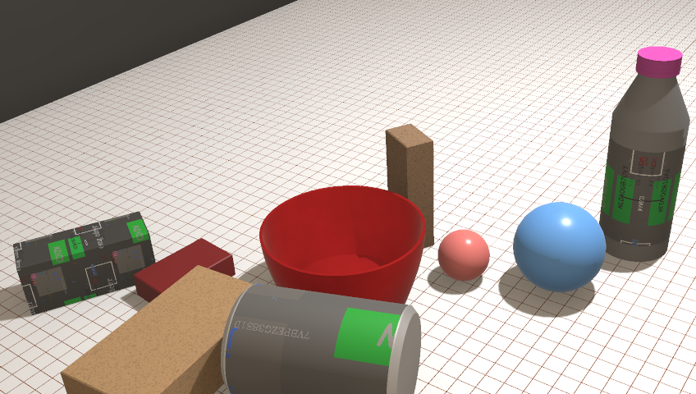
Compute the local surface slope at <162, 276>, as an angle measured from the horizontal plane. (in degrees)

Around 0 deg

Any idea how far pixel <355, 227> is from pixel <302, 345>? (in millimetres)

Around 194 mm

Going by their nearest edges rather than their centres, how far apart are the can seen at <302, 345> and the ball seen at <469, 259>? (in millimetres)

Around 93 mm

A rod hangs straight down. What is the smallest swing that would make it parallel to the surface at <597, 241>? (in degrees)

Around 29 deg

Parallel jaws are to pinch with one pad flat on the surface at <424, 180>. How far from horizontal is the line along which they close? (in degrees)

Around 0 deg

